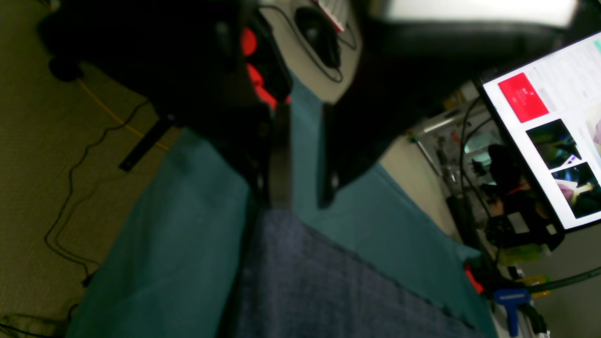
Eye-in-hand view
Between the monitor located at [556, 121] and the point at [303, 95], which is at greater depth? monitor located at [556, 121]
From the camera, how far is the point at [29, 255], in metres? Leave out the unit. 0.578
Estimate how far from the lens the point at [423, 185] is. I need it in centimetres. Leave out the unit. 63.7
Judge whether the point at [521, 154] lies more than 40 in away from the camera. No
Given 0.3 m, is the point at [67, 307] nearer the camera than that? No
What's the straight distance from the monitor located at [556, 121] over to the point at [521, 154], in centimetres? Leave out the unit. 10.2
